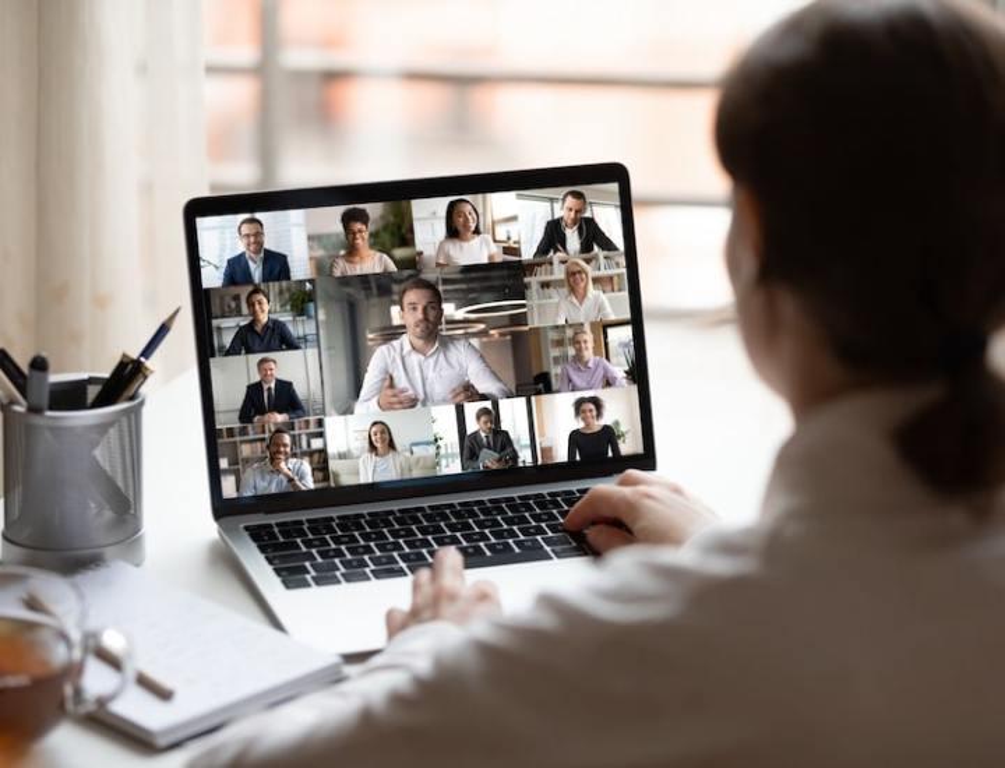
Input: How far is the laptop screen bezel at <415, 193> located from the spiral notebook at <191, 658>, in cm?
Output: 39.9 centimetres
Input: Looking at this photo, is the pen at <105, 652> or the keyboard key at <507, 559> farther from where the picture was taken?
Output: The keyboard key
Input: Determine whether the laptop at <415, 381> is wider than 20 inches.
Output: Nope
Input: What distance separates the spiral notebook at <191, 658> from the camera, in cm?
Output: 125.4 centimetres
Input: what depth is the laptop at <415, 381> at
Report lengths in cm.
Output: 150.4 centimetres
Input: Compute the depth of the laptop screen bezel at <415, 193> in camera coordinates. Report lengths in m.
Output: 1.510 metres
